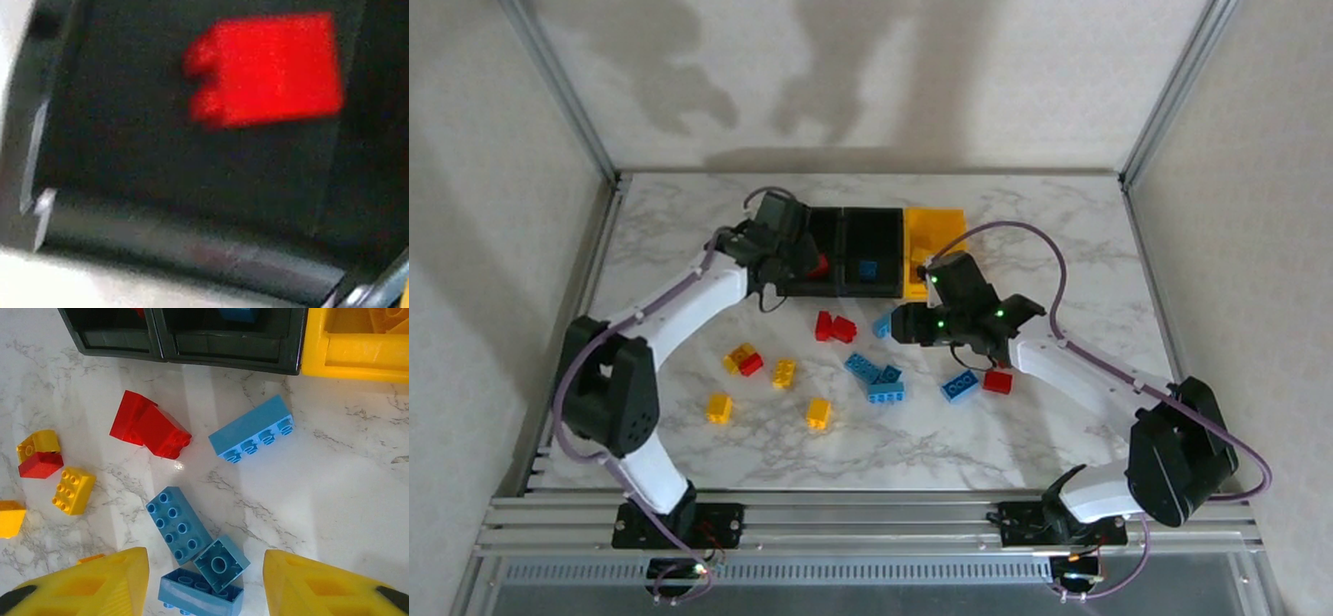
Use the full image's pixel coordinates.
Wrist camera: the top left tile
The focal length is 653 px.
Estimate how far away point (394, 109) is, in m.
0.206
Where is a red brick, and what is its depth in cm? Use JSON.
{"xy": [265, 65], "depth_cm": 20.5}
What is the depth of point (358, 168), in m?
0.219
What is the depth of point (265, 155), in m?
0.235
